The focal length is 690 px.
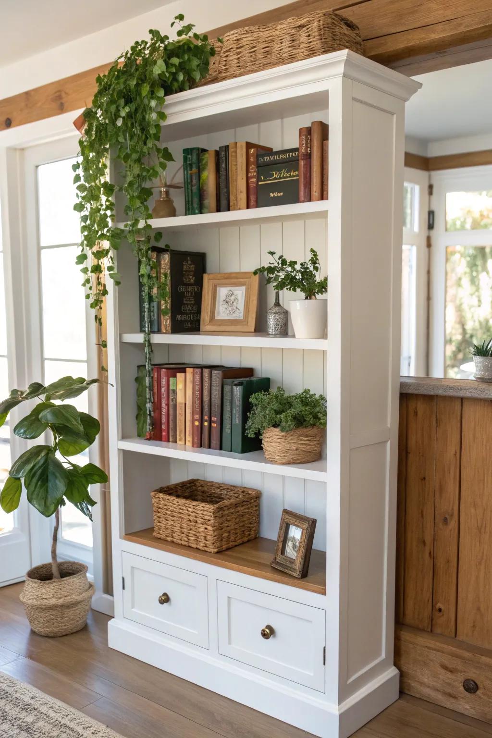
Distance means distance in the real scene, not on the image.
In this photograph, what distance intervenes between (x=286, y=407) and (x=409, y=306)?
1.70m

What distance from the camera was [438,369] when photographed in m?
3.69

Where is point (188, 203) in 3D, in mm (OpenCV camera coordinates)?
(-210, -604, 2527)

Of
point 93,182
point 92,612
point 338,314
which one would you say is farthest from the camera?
point 92,612

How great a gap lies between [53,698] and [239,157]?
195 cm

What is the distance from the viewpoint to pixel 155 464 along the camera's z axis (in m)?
2.88

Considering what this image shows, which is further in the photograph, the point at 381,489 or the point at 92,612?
the point at 92,612

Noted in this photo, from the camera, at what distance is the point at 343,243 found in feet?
6.59

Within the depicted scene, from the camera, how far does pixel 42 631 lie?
2.87m

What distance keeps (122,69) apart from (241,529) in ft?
5.55

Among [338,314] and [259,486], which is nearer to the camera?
[338,314]

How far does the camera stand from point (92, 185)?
252 centimetres

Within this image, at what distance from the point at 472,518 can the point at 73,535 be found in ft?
6.63

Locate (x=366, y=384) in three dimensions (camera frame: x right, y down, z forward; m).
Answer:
(0.38, 0.05, 2.16)

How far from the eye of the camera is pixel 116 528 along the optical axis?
2719 mm

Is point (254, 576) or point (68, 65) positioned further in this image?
point (68, 65)

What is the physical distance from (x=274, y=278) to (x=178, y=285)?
0.48 m

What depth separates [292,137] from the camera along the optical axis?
244 centimetres

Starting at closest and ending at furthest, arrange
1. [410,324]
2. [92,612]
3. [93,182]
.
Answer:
[93,182]
[92,612]
[410,324]

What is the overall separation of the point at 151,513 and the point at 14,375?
1162mm

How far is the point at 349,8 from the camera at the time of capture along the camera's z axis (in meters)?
2.24

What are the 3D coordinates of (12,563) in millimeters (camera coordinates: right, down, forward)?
(-1182, 987, 3496)

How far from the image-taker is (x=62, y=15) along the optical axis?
9.30 ft
